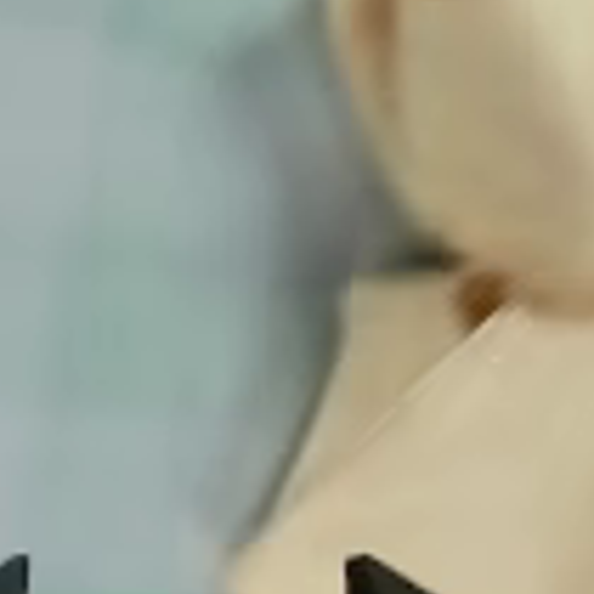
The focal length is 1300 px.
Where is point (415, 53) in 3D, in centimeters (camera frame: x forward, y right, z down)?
(32.8, 2.9, -6.0)

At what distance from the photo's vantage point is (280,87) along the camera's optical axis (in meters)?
0.323

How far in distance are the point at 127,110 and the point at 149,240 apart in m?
0.032

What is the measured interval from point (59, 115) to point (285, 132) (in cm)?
5.6

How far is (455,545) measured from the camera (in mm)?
341

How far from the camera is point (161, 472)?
0.315m

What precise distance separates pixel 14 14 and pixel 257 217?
0.076m

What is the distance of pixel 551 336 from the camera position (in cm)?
34.4

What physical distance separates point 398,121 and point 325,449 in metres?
0.084

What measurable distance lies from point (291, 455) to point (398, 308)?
1.81 inches

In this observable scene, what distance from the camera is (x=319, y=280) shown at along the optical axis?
12.84 inches

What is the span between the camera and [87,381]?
31.1cm

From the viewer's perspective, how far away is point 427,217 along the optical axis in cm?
33.1

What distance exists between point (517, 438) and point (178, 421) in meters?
0.089

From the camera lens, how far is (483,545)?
0.343 metres

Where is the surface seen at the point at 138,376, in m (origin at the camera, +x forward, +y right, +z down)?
(0.314, -0.039, 0.019)

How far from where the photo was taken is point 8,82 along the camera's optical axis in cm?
30.4

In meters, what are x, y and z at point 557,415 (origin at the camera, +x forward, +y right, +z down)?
(0.343, 0.067, 0.031)
